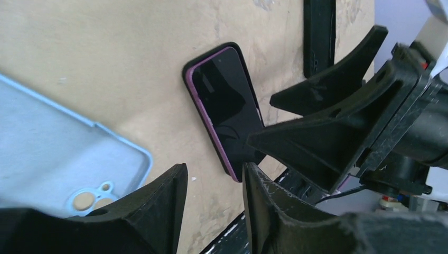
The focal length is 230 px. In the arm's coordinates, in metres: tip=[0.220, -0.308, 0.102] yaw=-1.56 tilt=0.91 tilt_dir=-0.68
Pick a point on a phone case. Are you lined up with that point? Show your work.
Phone case: at (47, 143)
Spot straight below the gripper: (157, 142)
Error right in the image ≈ -0.083 m
Error up in the image ≈ 0.012 m
Image right, in the arm's axes = (cos(yaw), sin(yaw)) = (cos(-1.56), sin(-1.56)) = (0.011, -1.000)
Image up, in the arm's axes = (-sin(yaw), cos(yaw)) = (1.000, 0.011)
Move = error right × image right + error up × image up = -0.083 × (0.011, -1.000) + 0.012 × (1.000, 0.011) = (0.011, 0.083) m
Goal = tip + move = (0.220, -0.308) + (0.011, 0.083) = (0.231, -0.225) m
Distance to move = √(0.011² + 0.083²) = 0.084 m
Lined up (within 0.02 m)? 0.084 ≥ 0.02, so no
